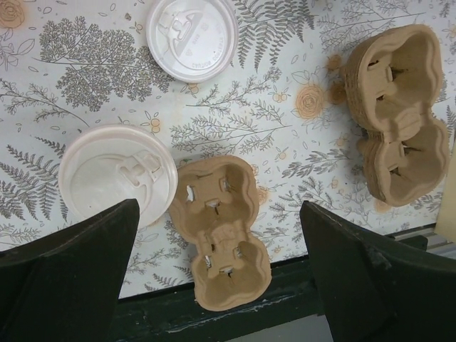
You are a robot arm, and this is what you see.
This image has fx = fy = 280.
Looking from the bottom of the picture upward, is the brown pulp cup carrier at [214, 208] seen earlier than the white lid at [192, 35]?
Yes.

If the photo is trimmed a little at a time from the top, which of the brown pulp cup carrier or the white lid gets cut off first?
The white lid.

